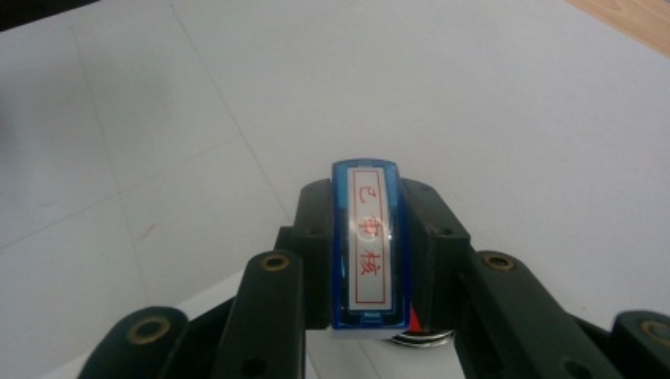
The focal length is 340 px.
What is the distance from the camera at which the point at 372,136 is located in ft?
0.782

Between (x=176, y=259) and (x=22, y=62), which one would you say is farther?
(x=22, y=62)

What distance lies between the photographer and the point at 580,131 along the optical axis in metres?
0.227

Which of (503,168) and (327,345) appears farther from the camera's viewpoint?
(503,168)

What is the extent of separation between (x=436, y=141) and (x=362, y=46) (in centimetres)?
11.1

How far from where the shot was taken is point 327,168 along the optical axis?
8.97 inches

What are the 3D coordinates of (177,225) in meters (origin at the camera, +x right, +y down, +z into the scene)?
(-0.098, 0.022, 0.215)

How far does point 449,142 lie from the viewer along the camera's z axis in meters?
0.231

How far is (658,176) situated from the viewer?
8.12 inches

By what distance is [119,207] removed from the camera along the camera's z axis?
0.740 feet

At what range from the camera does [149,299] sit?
0.634 feet

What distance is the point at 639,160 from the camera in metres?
0.213

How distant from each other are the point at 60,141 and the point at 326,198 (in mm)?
265

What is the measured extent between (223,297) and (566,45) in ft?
1.024

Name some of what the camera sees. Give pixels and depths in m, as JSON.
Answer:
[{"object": "blue stamp", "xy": [368, 250], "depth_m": 0.083}]

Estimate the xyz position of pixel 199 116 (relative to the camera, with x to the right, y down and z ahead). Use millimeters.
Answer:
(-102, -56, 260)

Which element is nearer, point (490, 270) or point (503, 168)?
point (490, 270)

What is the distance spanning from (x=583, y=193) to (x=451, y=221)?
175 millimetres
